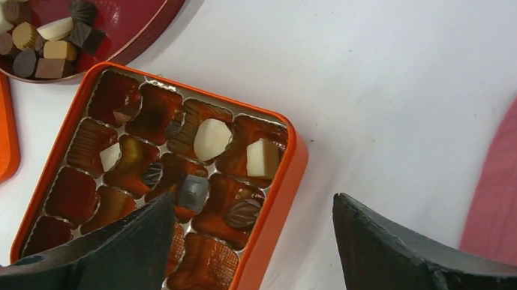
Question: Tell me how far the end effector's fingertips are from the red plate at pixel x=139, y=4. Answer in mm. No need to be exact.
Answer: 276

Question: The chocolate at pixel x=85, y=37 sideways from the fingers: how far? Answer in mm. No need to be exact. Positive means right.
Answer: -167

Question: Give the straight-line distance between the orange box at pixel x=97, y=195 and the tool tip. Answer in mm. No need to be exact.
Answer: 172

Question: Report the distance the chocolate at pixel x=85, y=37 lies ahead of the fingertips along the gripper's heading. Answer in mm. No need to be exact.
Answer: 217

